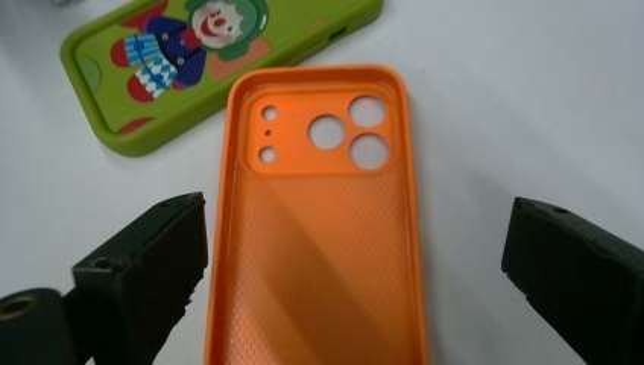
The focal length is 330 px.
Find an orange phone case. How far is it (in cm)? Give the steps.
Pixel: (319, 244)
Edges: (217, 215), (418, 215)
Apparent size = 418 - 217 = 201 px
True size ≈ 7.8 cm
Depth = focal length * true size / apparent size = 330 * 7.8 / 201 = 12.8 cm
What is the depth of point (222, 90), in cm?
14.6
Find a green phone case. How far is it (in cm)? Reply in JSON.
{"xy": [205, 52], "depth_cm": 15.4}
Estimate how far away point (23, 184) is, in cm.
15.2
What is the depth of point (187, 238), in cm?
7.4
